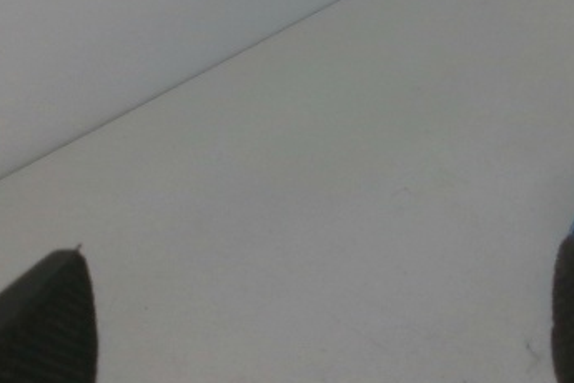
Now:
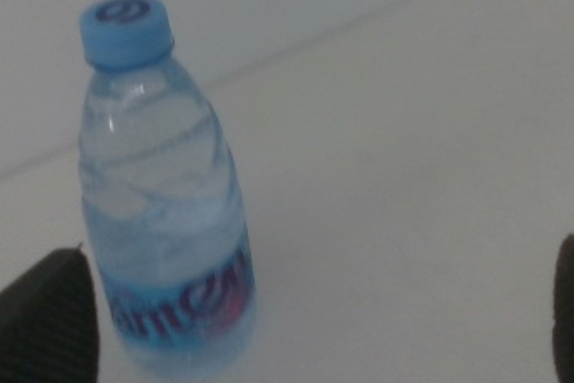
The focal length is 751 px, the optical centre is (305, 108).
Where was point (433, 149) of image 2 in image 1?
[465, 93]
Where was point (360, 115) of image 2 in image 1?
[414, 62]
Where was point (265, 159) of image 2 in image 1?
[349, 97]
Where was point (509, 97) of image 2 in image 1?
[522, 50]
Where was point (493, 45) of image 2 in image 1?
out of view
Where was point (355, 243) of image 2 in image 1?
[411, 166]
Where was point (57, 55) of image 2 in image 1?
[205, 23]
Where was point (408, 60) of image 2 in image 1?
[451, 12]
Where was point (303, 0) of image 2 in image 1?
out of view
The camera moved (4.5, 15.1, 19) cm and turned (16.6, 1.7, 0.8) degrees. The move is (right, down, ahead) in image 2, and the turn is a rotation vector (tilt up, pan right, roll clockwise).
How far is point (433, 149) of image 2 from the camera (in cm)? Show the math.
Same point in image 1: (465, 93)
Lens distortion: small
Corrected for the turn = (465, 93) rotated by (-16.6, -1.7, -0.8) degrees = (448, 313)
Disparity in y = 313 − 149 = 164 px
Pixels from centre = 313 − 108 = 205 px
Depth = (focal length × move down − pixels from centre × move ahead) ÷ disparity = (751 × 15.1 − 205 × 19) ÷ 164 = (11340.1 − 3895) ÷ 164 = 7445.1 ÷ 164 = 45.4 cm
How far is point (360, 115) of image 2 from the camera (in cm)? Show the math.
Same point in image 1: (414, 62)
Lens distortion: small
Corrected for the turn = (414, 62) rotated by (-16.6, -1.7, -0.8) degrees = (394, 281)
Disparity in y = 281 − 115 = 166 px
Pixels from centre = 281 − 108 = 173 px
Depth = (focal length × move down − pixels from centre × move ahead) ÷ disparity = (751 × 15.1 − 173 × 19) ÷ 166 = (11340.1 − 3287) ÷ 166 = 8053.1 ÷ 166 = 48.5 cm
